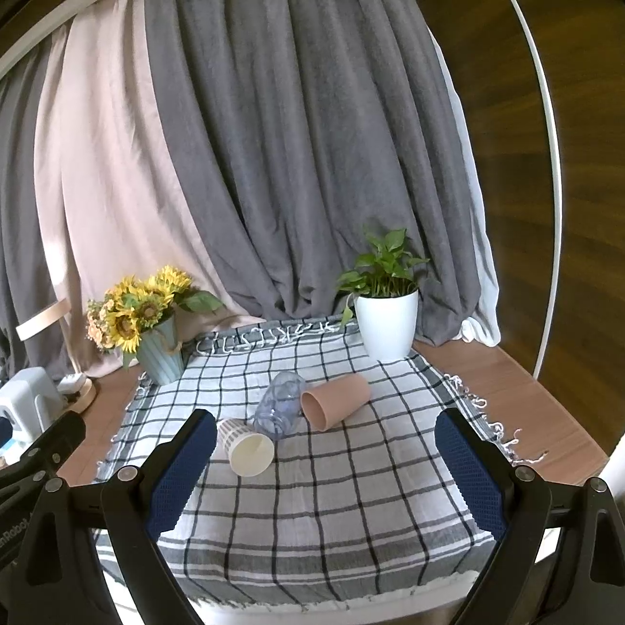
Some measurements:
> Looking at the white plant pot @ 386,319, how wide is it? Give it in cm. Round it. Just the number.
12
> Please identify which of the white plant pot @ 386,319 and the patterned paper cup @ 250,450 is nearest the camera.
patterned paper cup
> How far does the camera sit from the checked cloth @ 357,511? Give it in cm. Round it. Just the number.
34
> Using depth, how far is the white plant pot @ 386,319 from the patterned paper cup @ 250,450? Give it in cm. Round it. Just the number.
36
